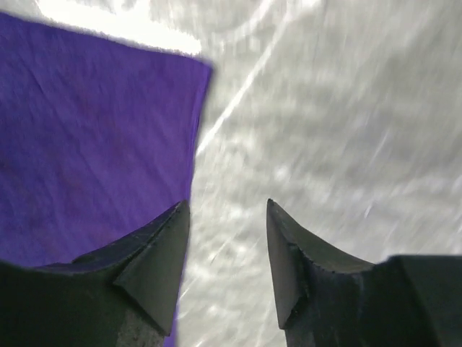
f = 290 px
sideways offset the towel seen at (x=94, y=144) vs gripper Left by 11.7 centimetres.
Robot self-check: advance 7 centimetres in gripper direction; still short of the towel seen at (x=94, y=144)? Write 1 for yes and 0 for no. 1
